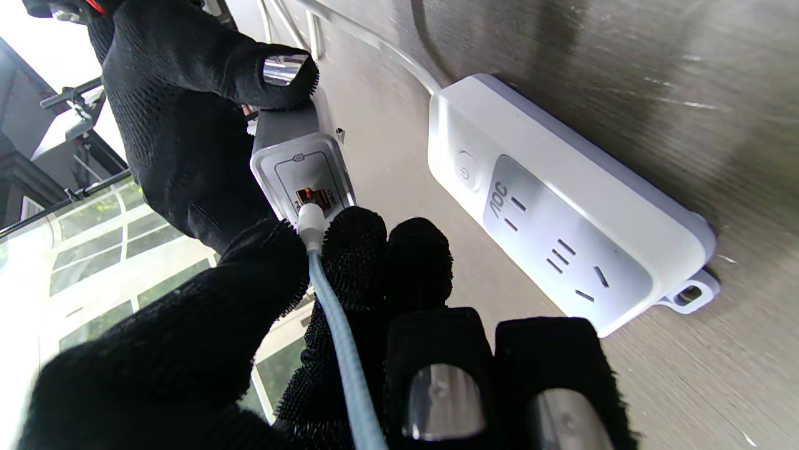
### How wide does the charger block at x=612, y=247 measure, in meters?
Around 0.050 meters, I'd say.

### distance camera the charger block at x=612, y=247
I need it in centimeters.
I'd estimate 9.8 centimeters.

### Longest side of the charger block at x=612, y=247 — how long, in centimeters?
About 11.8 centimeters, I think.

